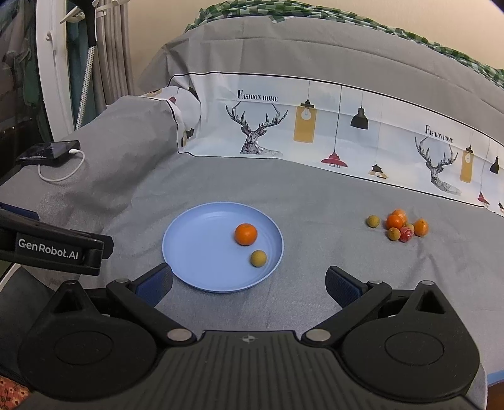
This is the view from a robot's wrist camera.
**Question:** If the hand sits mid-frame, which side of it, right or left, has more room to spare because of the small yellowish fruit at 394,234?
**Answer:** left

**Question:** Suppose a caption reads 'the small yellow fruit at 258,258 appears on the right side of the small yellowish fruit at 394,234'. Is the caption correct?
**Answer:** no

